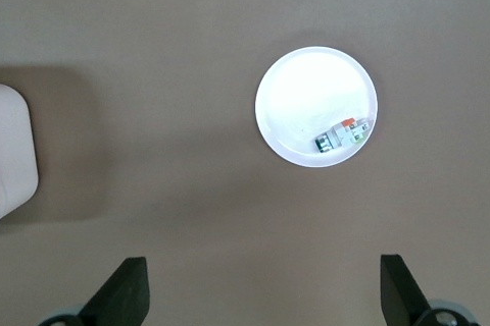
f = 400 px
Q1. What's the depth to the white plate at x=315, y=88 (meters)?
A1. Looks like 0.605 m.

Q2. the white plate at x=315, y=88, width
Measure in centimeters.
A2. Looks like 18.4 cm.

